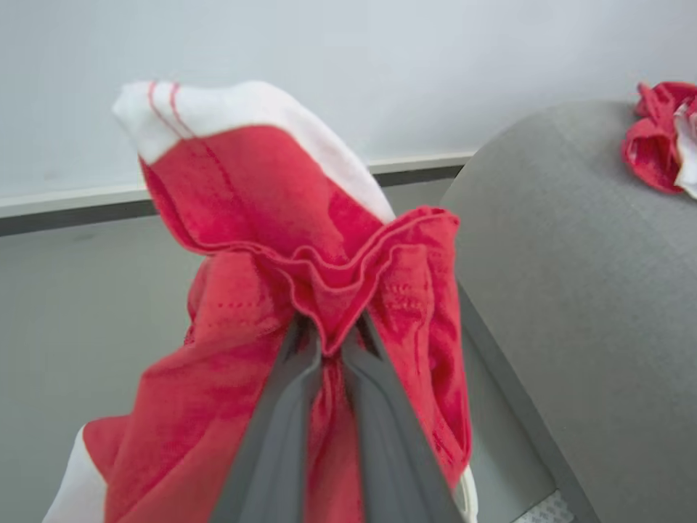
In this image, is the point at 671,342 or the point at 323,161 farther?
the point at 671,342

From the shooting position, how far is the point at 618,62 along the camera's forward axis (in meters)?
0.77

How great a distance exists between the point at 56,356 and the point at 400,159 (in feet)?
2.23

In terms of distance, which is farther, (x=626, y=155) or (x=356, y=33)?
(x=356, y=33)

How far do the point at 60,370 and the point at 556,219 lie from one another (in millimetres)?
631

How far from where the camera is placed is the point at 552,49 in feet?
2.20

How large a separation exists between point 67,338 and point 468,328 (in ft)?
1.91

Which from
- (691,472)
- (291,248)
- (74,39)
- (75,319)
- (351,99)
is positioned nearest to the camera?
(291,248)

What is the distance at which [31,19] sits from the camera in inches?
13.03

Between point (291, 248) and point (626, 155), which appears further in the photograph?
point (626, 155)

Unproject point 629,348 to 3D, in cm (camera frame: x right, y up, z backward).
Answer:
(27.4, -8.5, -35.4)

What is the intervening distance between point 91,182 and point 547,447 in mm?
749

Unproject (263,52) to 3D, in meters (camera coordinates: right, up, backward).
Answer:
(-0.111, 0.274, -0.464)

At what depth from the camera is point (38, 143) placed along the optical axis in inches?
16.82

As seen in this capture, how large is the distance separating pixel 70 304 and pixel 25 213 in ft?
0.50

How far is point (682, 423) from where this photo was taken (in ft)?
1.05

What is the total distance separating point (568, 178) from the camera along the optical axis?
0.40 m

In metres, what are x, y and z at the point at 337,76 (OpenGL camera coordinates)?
(-0.016, 0.277, -0.539)

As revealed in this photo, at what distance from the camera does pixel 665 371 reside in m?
0.33

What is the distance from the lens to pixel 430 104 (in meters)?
0.67

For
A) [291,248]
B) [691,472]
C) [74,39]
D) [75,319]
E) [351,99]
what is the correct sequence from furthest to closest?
[351,99], [75,319], [74,39], [691,472], [291,248]

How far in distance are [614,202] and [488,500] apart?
0.40 metres

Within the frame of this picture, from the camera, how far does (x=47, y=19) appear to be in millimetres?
338
